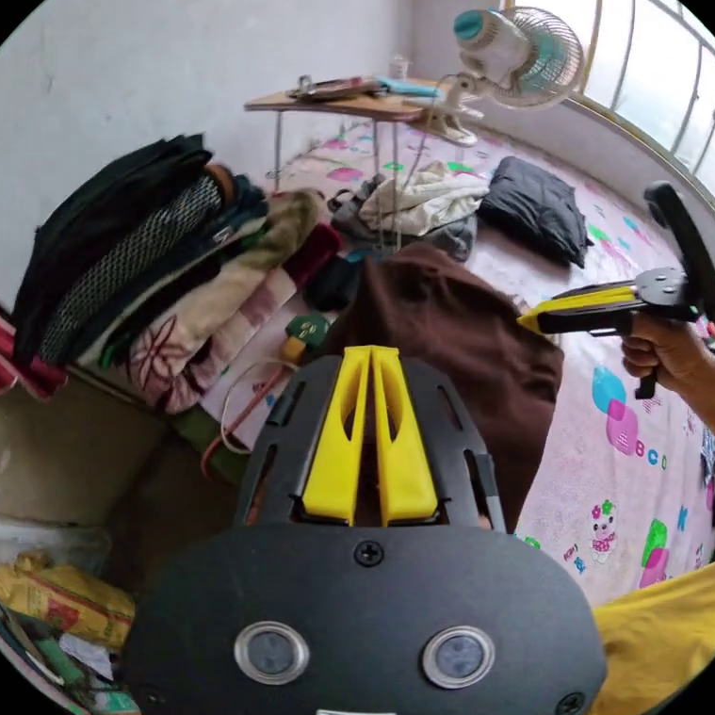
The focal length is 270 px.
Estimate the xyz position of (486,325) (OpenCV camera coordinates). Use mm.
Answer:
(139, -34, 267)

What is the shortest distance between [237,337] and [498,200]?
28.03 inches

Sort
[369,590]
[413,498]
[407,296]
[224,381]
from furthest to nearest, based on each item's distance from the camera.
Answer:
[224,381] → [407,296] → [413,498] → [369,590]

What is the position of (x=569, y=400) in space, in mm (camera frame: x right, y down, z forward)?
(412, 86, 417)

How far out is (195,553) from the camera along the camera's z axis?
0.044 meters

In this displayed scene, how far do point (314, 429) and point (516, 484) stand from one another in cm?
23.0

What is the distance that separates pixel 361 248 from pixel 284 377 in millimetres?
336

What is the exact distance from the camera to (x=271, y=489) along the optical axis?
0.065 meters

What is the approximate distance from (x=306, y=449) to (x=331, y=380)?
3.2 cm

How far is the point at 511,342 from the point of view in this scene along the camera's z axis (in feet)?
0.866

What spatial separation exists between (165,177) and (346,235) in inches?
17.10

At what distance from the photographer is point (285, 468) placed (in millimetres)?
70

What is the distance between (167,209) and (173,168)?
0.170 ft

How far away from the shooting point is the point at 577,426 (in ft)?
1.292

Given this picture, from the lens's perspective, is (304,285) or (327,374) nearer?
(327,374)

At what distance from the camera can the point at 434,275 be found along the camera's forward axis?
0.265 m

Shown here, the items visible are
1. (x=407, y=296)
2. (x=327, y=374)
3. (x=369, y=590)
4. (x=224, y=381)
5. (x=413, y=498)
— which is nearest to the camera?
(x=369, y=590)

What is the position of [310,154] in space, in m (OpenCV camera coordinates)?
(-0.192, -0.811, 0.874)

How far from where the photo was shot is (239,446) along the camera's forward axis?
0.379 meters

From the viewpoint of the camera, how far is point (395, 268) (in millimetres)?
267

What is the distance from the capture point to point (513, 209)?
0.563 meters

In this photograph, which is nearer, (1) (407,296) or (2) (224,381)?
(1) (407,296)

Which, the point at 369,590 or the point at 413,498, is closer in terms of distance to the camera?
the point at 369,590
